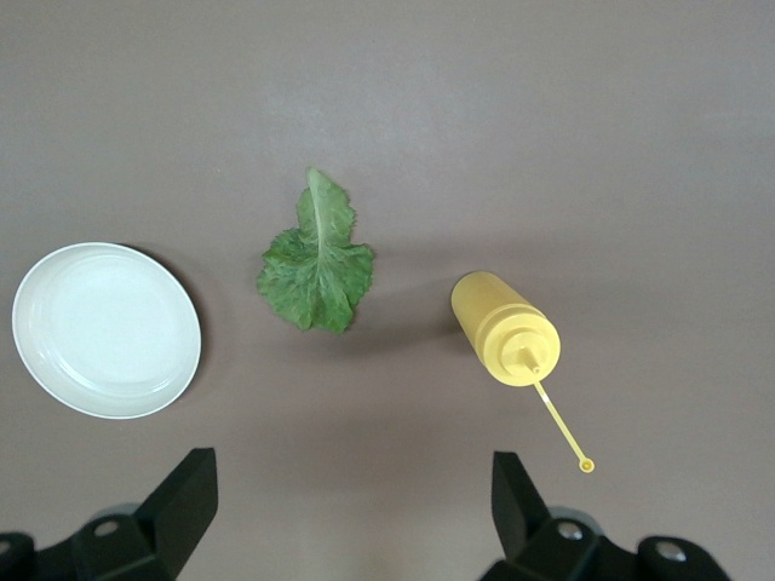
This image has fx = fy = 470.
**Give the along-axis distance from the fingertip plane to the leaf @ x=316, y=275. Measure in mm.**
342

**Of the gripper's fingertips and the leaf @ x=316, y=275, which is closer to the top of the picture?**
the leaf @ x=316, y=275

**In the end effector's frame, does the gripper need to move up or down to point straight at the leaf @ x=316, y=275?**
up

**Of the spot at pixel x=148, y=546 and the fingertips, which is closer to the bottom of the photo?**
the spot at pixel x=148, y=546

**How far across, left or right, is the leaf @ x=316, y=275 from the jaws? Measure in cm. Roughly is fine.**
left 6

